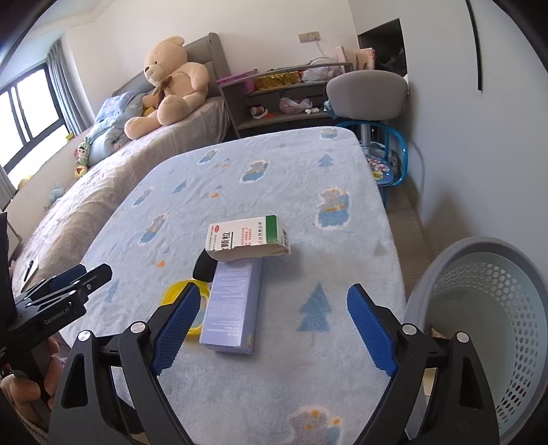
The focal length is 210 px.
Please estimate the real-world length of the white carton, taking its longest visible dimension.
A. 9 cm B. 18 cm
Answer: A
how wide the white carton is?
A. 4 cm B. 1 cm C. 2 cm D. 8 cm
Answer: A
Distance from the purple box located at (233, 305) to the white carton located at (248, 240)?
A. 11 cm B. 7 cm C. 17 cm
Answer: B
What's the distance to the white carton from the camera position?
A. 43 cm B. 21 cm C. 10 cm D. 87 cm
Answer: B
